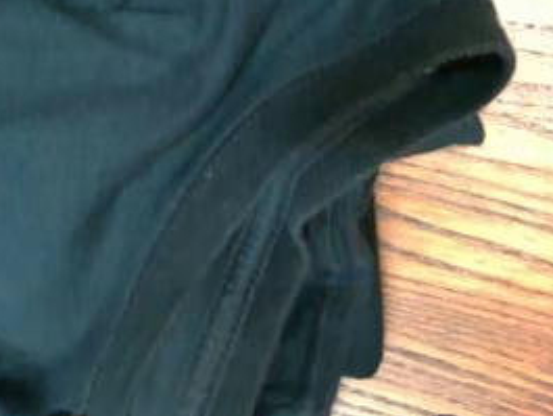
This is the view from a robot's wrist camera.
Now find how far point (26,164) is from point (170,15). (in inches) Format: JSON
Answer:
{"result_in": 2.2}
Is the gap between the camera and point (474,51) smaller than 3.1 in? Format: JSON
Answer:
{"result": false}
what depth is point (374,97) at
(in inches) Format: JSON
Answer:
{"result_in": 6.8}
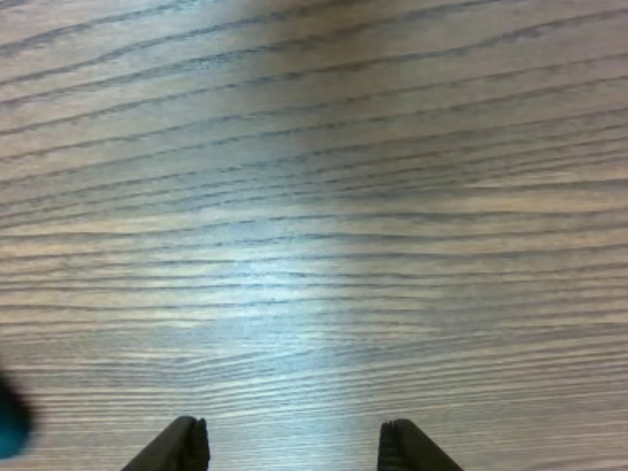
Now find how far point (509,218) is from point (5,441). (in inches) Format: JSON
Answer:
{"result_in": 10.1}
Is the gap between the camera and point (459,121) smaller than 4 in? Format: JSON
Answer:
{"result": false}
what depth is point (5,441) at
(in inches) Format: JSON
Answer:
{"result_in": 9.8}
